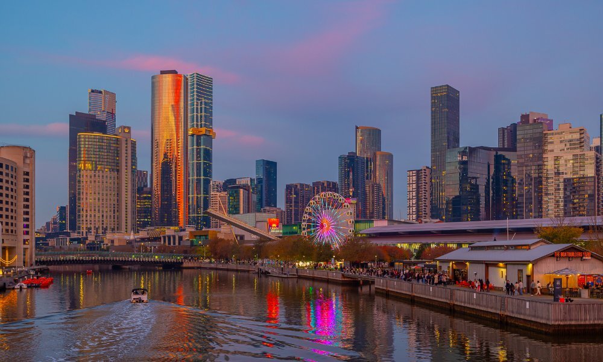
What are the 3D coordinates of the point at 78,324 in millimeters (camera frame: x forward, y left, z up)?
(63219, 22969, -14826)

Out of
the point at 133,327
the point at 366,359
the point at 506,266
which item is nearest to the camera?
the point at 366,359

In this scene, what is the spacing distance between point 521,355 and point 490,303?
16.1m

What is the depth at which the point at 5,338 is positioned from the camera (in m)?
55.3

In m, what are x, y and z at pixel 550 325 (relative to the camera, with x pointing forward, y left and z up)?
(54.06, -21.93, -12.73)

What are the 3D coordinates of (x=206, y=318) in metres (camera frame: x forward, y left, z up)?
(68.88, 10.67, -15.41)

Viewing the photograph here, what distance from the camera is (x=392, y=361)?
47.1 m

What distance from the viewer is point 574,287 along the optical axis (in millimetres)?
65500

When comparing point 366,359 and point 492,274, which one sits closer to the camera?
point 366,359

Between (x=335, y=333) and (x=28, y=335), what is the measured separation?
95.0ft

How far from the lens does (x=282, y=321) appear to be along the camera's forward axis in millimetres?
67250

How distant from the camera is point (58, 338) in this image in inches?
2162

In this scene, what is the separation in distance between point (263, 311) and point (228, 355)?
3060cm

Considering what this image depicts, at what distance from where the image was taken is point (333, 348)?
51.2 metres

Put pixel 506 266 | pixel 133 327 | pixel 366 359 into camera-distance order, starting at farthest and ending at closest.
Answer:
pixel 506 266 → pixel 133 327 → pixel 366 359

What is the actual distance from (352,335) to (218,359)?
17037mm

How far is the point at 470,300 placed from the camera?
69.8 metres

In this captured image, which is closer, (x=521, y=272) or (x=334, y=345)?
(x=334, y=345)

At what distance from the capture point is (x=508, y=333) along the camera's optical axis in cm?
5722

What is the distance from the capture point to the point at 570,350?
1944 inches

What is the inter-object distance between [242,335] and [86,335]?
14.3 m

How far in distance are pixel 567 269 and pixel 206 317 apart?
39528mm

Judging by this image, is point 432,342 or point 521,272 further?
point 521,272
